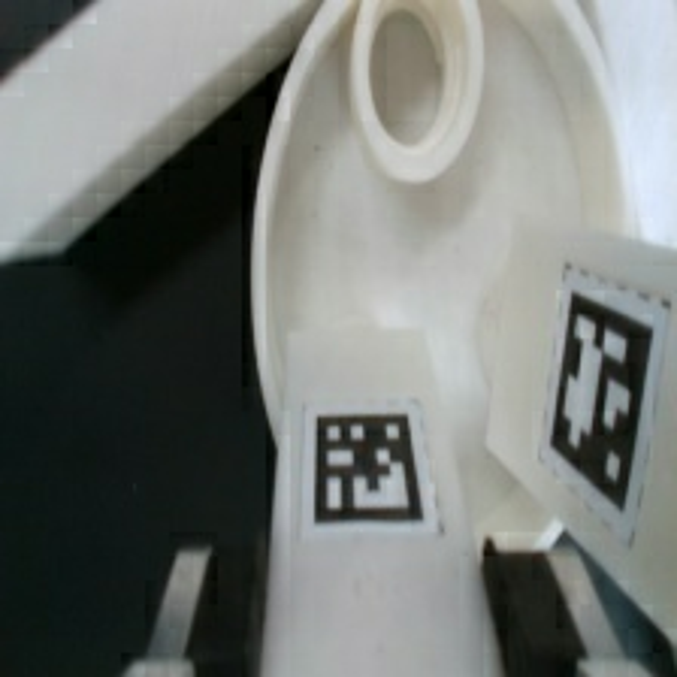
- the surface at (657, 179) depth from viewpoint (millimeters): 126
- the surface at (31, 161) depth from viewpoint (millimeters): 116
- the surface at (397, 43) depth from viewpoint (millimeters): 141
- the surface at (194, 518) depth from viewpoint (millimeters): 157
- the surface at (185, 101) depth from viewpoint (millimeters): 119
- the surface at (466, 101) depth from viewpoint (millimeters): 133
